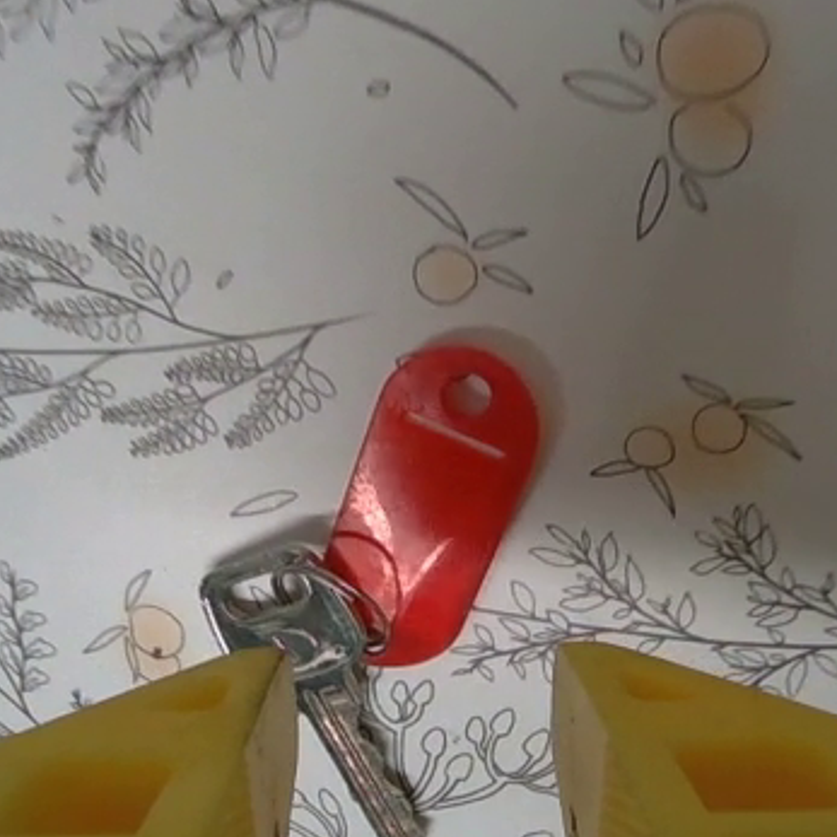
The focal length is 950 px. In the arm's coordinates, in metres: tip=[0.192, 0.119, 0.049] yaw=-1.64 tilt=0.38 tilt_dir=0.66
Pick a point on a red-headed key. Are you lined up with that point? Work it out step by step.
Red-headed key: at (437, 469)
Going straight down, the gripper lands at: (488, 551)
Offset right in the image: about -0.007 m
Offset up in the image: about 0.011 m
Image right, in the arm's axes = (cos(yaw), sin(yaw)) = (cos(-1.64), sin(-1.64)) = (-0.069, -0.998)
Image up, in the arm's axes = (-sin(yaw), cos(yaw)) = (0.998, -0.069)
Move = offset right * image right + offset up * image up = -0.007 * (-0.069, -0.998) + 0.011 * (0.998, -0.069) = (0.011, 0.006) m
Target = tip + move = (0.192, 0.119) + (0.011, 0.006) = (0.203, 0.125) m
Length of the move = sqrt(0.011^2 + 0.006^2) = 0.013 m
Lined up (within 0.02 m)? 0.013 < 0.02, so yes
